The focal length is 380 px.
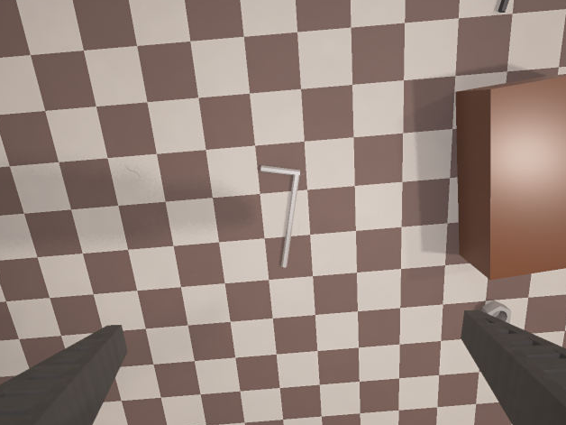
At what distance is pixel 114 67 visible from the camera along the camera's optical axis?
0.574 ft

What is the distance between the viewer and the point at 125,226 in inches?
7.71

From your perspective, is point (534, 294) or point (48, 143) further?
point (534, 294)

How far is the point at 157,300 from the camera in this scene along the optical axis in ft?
0.68

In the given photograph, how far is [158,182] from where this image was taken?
7.48 inches

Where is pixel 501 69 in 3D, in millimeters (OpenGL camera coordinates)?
(103, 67, -178)

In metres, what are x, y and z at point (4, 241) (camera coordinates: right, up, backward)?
(-0.147, -0.015, -0.197)

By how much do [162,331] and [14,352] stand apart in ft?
0.29

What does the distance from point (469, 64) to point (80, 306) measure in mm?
236

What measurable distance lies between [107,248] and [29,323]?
6.7 cm

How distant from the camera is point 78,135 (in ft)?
0.60

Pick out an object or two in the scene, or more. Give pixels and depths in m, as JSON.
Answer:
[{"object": "block", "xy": [526, 172], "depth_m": 0.160}, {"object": "hex key", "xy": [291, 205], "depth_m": 0.192}, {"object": "nut", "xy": [496, 308], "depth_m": 0.206}]

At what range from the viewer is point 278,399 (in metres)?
0.23

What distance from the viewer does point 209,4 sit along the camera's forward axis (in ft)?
0.55

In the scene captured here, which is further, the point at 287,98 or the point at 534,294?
the point at 534,294

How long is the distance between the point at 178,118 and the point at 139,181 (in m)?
0.04

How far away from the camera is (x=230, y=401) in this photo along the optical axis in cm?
22.8
